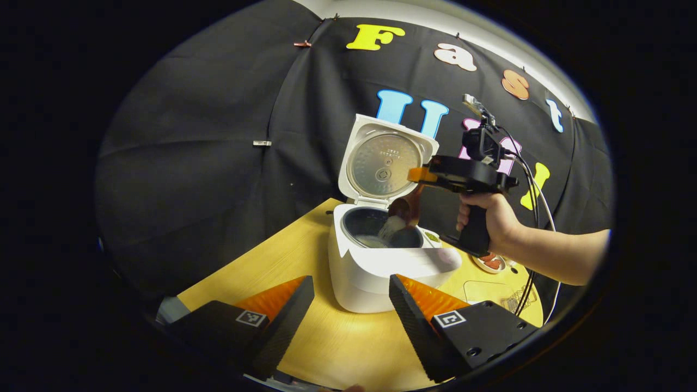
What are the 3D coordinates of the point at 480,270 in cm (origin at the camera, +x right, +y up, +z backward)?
(51.9, -31.8, -49.0)

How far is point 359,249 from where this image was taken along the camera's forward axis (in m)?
0.254

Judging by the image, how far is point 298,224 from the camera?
1.958 feet

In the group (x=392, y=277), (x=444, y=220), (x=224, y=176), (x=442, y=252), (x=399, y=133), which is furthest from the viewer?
(x=444, y=220)

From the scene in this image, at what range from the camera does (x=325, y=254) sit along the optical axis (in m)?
0.477

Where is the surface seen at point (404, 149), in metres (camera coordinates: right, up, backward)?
(0.143, 0.147, -0.418)

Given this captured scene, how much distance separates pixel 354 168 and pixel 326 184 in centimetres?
46.9

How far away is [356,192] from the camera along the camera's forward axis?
1.571 feet

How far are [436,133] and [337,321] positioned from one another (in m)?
0.842

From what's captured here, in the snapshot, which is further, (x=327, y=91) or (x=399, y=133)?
(x=327, y=91)

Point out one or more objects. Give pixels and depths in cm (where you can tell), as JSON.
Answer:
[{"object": "open rice cooker", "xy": [381, 261], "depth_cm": 23.9}, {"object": "bench", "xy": [337, 343]}]

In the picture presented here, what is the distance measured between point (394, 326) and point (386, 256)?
0.215m

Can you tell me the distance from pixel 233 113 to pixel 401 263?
2.736 feet

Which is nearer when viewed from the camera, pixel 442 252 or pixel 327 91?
pixel 442 252

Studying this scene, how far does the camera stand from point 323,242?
1.737ft

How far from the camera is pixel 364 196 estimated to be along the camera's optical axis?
49.3 cm

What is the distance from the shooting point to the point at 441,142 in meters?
0.668

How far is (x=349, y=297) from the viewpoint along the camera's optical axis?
10.33 inches
